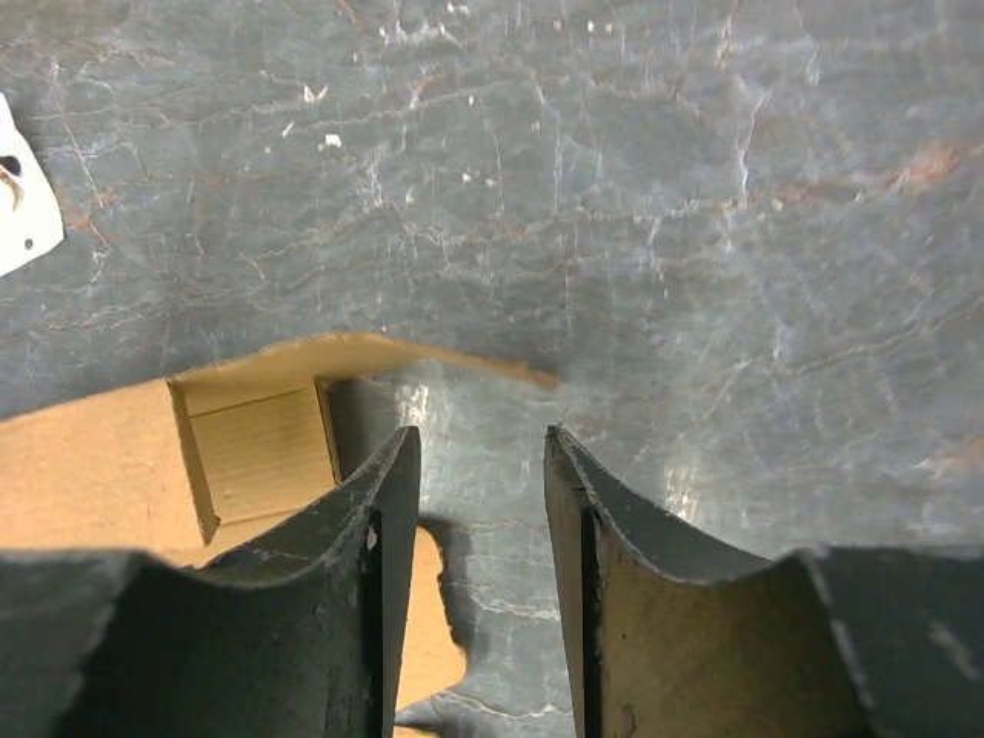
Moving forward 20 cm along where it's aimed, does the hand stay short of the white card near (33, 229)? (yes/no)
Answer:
No.
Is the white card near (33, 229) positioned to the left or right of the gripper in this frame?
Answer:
left
